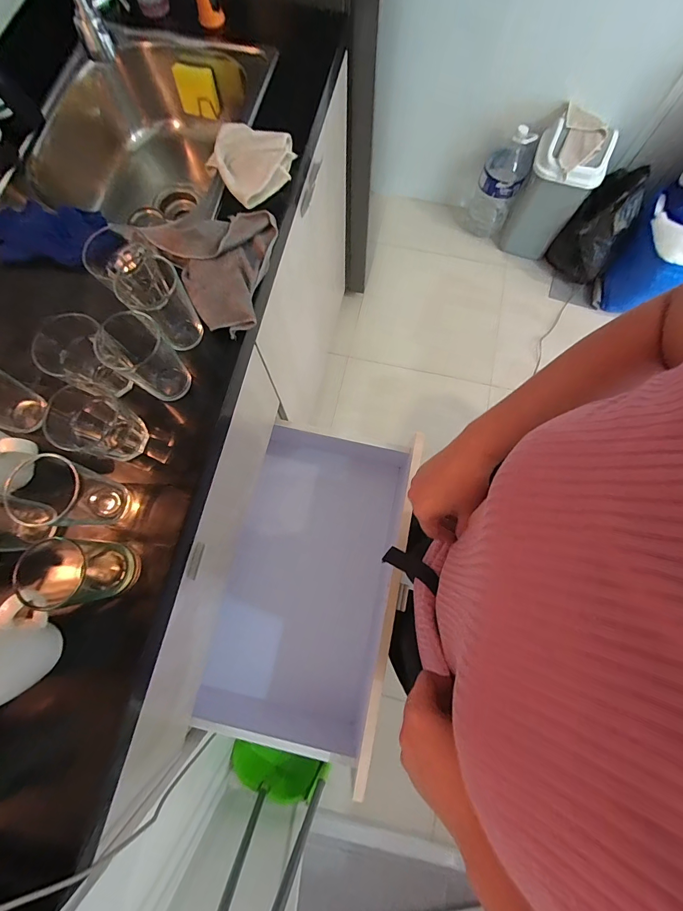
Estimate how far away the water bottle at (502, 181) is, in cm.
139.1
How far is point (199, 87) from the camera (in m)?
0.720
